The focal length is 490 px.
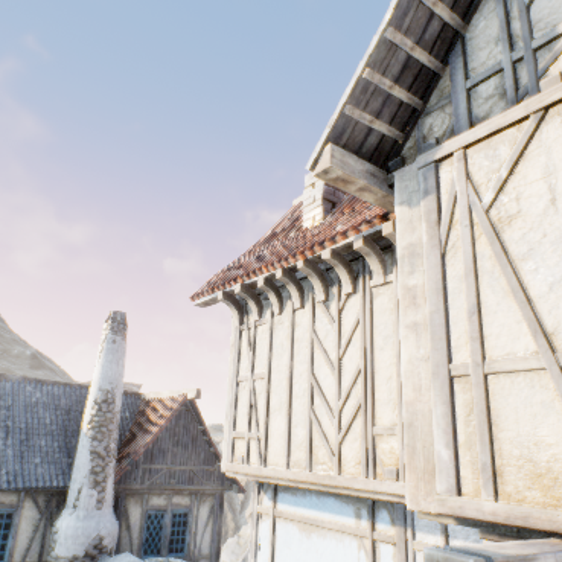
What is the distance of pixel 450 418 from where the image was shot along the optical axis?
3743mm

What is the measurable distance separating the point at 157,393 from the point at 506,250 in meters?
15.1

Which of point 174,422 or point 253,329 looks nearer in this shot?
point 253,329

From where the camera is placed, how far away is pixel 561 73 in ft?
13.1

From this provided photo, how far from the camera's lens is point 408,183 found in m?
4.69

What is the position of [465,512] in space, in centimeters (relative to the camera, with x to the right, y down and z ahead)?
(126, 161, 347)

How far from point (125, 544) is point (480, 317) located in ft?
44.4

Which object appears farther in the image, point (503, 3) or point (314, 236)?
point (314, 236)

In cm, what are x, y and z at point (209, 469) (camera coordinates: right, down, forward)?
(-240, 622, 1575)

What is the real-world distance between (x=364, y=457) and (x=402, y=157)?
336cm

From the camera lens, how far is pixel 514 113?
13.0 feet

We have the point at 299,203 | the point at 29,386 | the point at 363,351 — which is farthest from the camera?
the point at 29,386

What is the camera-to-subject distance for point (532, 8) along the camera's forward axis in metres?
4.38

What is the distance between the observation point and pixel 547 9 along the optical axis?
4.26m

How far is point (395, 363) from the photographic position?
227 inches

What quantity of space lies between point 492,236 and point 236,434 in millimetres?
5382

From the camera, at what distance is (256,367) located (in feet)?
25.8

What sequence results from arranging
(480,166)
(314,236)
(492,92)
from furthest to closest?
(314,236)
(492,92)
(480,166)

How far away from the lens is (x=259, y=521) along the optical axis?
7787mm

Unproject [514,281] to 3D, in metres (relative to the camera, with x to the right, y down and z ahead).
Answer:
(1.64, 0.01, 3.64)

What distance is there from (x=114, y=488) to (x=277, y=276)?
980 centimetres

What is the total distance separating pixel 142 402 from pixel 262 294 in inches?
432

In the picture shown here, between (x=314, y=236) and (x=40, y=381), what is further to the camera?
(x=40, y=381)
